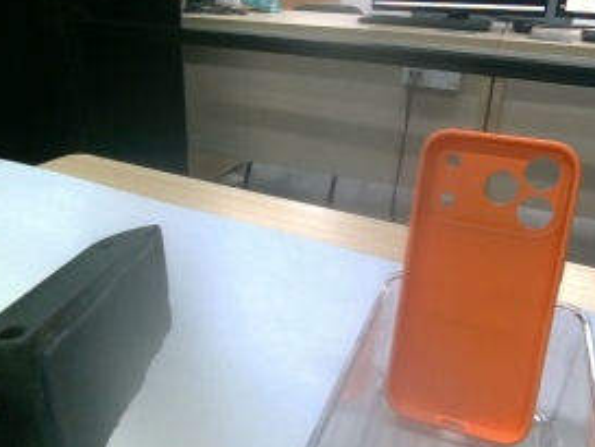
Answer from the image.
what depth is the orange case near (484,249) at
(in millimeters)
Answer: about 238 millimeters
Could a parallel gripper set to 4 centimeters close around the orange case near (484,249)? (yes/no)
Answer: no
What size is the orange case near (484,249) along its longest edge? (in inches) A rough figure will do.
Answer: about 6 inches
